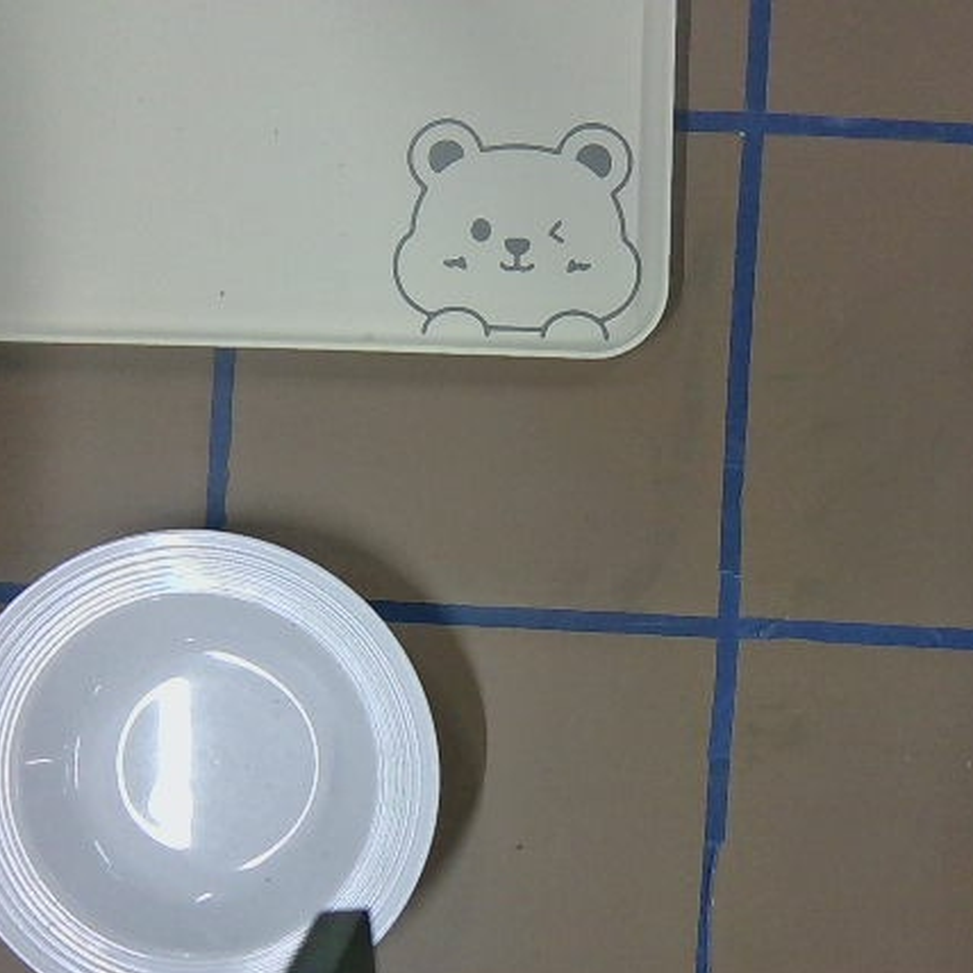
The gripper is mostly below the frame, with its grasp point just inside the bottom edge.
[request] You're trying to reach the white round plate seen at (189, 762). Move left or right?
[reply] Easy: left.
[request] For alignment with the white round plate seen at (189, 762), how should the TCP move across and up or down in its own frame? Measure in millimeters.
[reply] Move 211 millimeters to the left and 81 millimeters down.
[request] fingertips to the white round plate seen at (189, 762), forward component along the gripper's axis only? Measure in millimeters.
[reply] Approximately 328 millimeters.
